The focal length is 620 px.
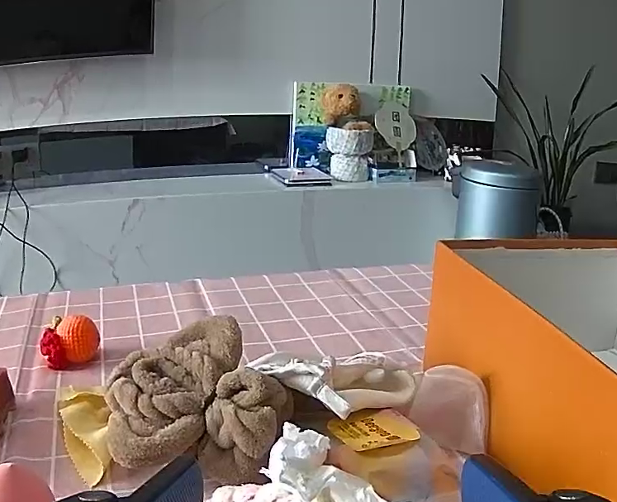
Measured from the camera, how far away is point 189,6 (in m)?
1.742

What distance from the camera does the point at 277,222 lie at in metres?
1.742

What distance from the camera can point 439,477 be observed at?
32.3 centimetres

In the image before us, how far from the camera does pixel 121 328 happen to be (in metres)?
0.581

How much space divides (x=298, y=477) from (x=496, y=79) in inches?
81.23

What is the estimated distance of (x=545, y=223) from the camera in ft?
6.364

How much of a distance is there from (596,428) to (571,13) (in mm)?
2237

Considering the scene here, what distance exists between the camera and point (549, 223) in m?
1.945

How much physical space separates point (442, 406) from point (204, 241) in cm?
137.0

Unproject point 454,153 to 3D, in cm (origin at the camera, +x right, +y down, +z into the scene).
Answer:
(47.5, -32.6, 197.0)

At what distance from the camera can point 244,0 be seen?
1778 millimetres

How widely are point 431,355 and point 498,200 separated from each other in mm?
1282

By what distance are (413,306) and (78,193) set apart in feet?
4.208

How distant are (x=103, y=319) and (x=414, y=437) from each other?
37.6 centimetres

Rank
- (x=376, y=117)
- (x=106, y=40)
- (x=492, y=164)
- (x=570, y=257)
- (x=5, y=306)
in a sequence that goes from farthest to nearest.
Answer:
(x=376, y=117), (x=492, y=164), (x=106, y=40), (x=5, y=306), (x=570, y=257)

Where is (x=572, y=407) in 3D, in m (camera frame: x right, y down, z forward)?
(0.138, 0.079, 0.293)

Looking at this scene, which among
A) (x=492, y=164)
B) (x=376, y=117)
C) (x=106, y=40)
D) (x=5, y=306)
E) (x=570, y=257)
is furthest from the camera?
(x=376, y=117)

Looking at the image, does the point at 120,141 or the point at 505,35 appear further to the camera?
the point at 505,35

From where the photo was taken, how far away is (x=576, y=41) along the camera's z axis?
2117 mm

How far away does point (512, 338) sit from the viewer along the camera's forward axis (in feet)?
1.167

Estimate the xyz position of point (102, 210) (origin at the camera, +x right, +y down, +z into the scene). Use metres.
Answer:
(-0.551, -0.117, 1.593)

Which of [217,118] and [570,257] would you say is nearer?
[570,257]

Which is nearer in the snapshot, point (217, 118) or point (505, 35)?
point (217, 118)
